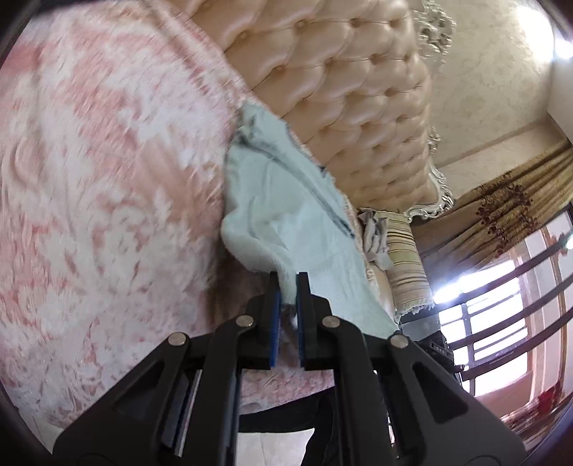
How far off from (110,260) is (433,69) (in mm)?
1137

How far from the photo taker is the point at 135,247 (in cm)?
10.4

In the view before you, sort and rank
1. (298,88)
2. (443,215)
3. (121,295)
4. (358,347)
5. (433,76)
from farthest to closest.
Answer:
(443,215) > (433,76) > (298,88) > (121,295) > (358,347)

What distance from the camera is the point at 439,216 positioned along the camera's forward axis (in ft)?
3.947

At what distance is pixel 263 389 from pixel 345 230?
34.0 cm

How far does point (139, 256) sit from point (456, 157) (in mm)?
1791

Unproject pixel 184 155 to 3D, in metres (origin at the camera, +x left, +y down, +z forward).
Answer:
(0.087, -0.059, 0.163)

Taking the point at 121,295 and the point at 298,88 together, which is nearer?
the point at 121,295

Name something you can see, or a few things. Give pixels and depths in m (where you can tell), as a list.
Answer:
- pink-and-white patterned bedspread [100, 161]
- tufted headboard [340, 89]: 0.534 m
- crumpled grey cloth [373, 233]: 0.769 m

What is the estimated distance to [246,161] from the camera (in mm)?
272

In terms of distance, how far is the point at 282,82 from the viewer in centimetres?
49.9

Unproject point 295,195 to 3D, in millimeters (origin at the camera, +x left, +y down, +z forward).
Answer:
(-10, -44, 313)

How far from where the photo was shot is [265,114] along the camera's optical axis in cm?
38.0

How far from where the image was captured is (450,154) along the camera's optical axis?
1185 millimetres

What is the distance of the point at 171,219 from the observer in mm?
137

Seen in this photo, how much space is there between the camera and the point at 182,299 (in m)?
0.128

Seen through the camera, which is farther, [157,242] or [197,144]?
[197,144]

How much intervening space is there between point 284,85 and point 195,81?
38.4 centimetres
